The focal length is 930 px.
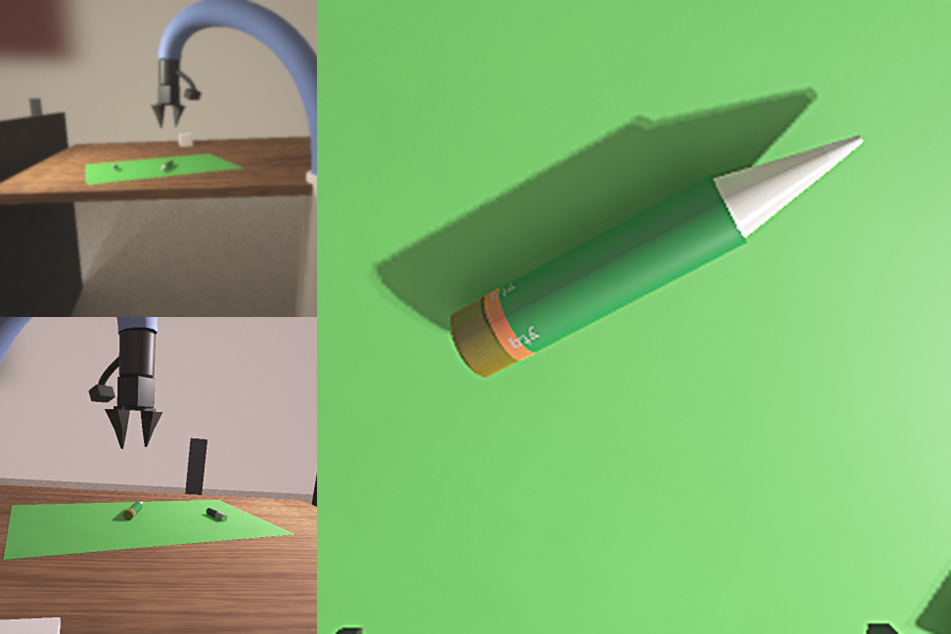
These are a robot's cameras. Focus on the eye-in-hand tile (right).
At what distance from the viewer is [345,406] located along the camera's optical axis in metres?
0.245

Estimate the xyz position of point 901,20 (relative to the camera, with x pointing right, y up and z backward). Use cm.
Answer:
(6.0, 6.7, -20.8)

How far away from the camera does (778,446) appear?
260 millimetres

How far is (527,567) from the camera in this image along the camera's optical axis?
0.274 meters

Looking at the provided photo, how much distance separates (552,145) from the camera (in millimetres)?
216

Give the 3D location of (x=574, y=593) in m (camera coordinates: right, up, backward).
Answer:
(-0.018, -0.083, -0.280)

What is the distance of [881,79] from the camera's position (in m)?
0.214

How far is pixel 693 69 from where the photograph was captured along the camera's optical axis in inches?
8.27

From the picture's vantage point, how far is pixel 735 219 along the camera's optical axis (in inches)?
8.25

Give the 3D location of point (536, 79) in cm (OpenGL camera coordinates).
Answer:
(-2.2, 5.4, -20.9)

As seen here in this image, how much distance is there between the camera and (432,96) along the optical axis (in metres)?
0.209

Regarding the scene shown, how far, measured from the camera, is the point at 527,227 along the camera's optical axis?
22.5 cm
